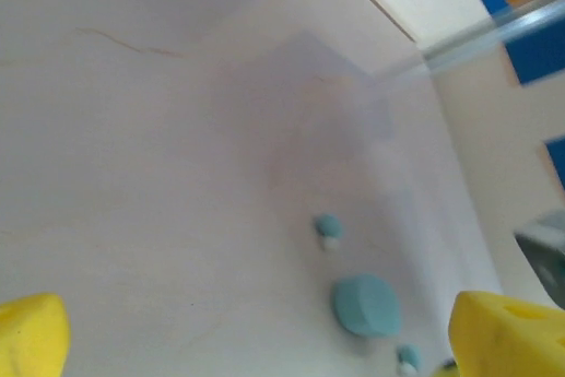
1. How far laterally do the gripper fingers have to travel to be aligned with the pale blue earbud seen at column 327, row 226?
right 54 mm
2. How much left-right adjustment before the fingers are lined up with the blue case seen at column 365, row 304?
right 76 mm
3. How far past the fingertips, in the pointing direction, is the blue case seen at column 365, row 304?
approx. 153 mm
4. How far past the fingertips, in the pointing direction, is the pale blue earbud seen at column 327, row 226?
approx. 198 mm
